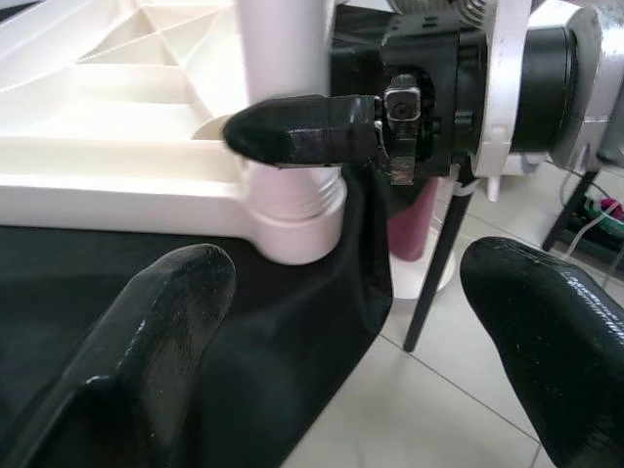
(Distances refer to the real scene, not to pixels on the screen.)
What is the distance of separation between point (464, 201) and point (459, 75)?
459mm

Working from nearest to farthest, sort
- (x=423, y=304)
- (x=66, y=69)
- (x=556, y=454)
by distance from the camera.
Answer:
(x=556, y=454) → (x=66, y=69) → (x=423, y=304)

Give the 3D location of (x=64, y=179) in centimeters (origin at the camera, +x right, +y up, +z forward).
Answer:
(-12.6, 2.8, 20.4)

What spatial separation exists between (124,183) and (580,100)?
0.641ft

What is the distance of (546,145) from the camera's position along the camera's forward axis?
0.14 m

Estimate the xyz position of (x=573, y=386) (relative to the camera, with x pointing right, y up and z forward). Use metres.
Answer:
(0.041, -0.024, 0.062)

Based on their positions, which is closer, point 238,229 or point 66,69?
point 238,229

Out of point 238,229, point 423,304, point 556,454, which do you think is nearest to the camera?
point 556,454

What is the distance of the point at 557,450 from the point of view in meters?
0.07

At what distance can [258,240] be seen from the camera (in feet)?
0.65

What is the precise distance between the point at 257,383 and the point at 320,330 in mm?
40

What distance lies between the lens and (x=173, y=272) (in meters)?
0.08

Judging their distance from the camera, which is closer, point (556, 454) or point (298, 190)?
point (556, 454)

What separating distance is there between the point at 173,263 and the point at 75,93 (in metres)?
0.28

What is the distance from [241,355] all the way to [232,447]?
34 mm

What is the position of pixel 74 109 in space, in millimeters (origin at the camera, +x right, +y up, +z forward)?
(-174, 92, 294)

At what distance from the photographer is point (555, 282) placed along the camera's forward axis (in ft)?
0.23

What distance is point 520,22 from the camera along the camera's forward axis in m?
0.12

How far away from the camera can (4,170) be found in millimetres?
211

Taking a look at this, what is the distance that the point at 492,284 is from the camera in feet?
0.28

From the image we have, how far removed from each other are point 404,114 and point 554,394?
0.276 feet

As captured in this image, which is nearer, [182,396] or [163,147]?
[182,396]

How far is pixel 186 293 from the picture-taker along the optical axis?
0.244 ft
